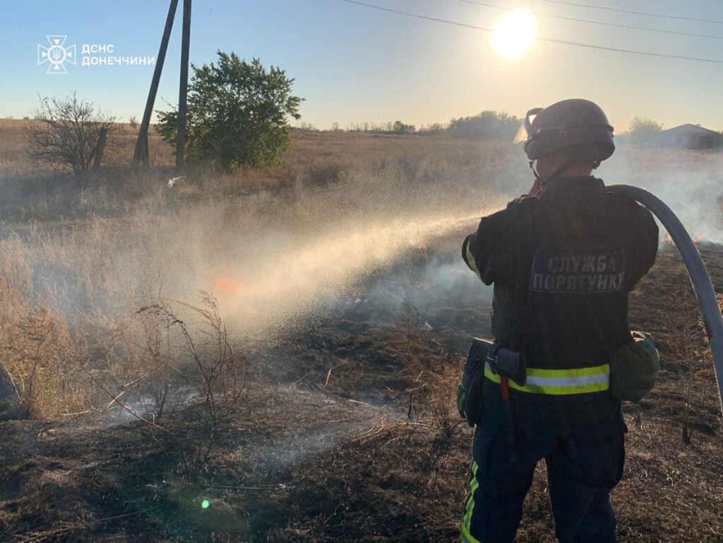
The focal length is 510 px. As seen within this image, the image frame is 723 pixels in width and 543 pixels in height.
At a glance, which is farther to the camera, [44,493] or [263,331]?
[263,331]

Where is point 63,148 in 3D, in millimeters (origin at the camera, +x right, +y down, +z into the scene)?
(-9475, -3923, 16188)

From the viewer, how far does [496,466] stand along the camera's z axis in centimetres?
193

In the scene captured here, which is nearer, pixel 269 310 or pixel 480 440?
pixel 480 440

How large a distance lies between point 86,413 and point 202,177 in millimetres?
13725

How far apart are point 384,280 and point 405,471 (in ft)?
17.2

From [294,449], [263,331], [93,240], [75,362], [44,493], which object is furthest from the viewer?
[93,240]

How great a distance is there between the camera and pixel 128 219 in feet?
34.8

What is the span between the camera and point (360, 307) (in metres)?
7.08

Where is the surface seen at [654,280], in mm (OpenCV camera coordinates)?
(4906, 148, 8523)

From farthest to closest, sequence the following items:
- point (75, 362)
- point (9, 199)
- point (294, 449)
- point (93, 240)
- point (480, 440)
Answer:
point (9, 199) > point (93, 240) > point (75, 362) > point (294, 449) > point (480, 440)

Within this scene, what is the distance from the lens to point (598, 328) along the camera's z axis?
189 cm

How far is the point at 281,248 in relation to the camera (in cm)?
912

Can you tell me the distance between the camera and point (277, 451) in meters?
3.19

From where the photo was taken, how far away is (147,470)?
2.92 m

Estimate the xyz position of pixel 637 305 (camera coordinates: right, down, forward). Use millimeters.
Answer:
(3925, 486, 7219)

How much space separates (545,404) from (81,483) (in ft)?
8.07

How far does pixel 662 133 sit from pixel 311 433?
39.8 meters

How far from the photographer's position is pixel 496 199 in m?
16.5

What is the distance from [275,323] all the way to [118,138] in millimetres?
16231

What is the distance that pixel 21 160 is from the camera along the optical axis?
1978 centimetres

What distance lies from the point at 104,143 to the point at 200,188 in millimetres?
4261

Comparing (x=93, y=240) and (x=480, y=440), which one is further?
(x=93, y=240)
